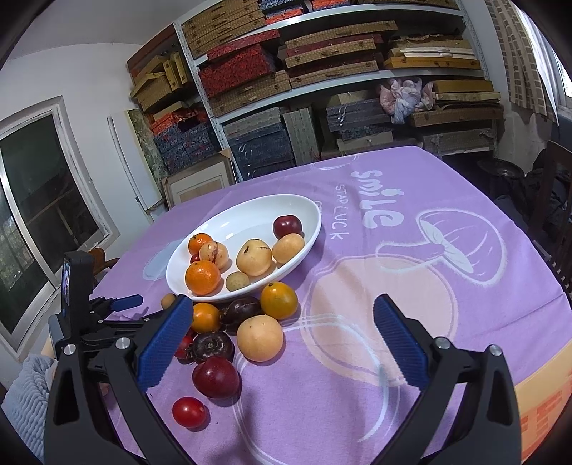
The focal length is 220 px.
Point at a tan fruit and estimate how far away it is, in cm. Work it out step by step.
Location: (255, 255)
Opposite edges: (245, 273), (264, 242)
Span in the image = sqrt((264 - 245)**2 + (273 - 242)**2) = 36 px
Actual span ~ 4.5 cm
Depth = focal length * actual span / span in the image = 220 * 4.5 / 36 = 27.5 cm
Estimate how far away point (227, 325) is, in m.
0.209
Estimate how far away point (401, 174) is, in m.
0.414
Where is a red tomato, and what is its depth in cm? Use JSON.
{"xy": [189, 412], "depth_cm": 12.8}
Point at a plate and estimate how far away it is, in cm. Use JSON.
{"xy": [249, 220], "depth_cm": 42.2}
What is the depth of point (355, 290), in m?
0.219
